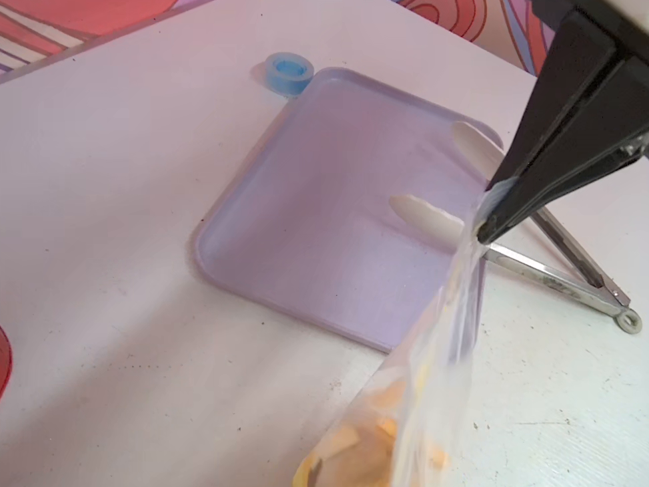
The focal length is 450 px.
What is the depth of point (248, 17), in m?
0.563
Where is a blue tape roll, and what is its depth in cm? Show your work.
Position in the image: (288, 72)
Edges: (264, 62), (308, 84)
Size in pixels = √((308 − 264)² + (84 − 62)²) = 49 px
Real size ≈ 5.6 cm
Distance = focal length × real size ÷ size in pixels = 450 × 5.6 ÷ 49 = 51.4 cm
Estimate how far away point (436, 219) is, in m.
0.420
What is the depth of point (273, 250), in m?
0.359
